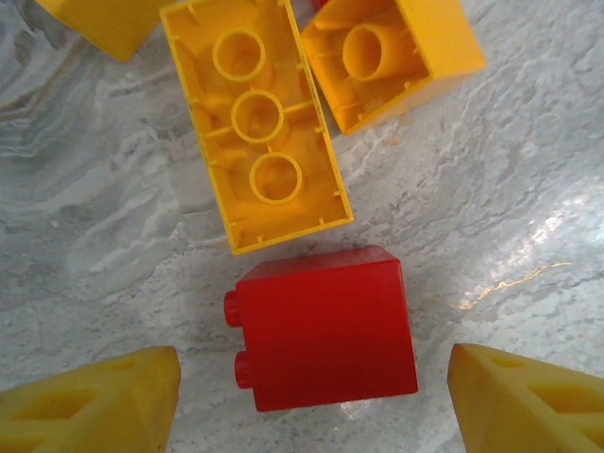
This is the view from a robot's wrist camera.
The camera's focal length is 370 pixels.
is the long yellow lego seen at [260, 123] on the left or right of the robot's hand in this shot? Left.
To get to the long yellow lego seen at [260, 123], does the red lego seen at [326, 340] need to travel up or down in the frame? Up.
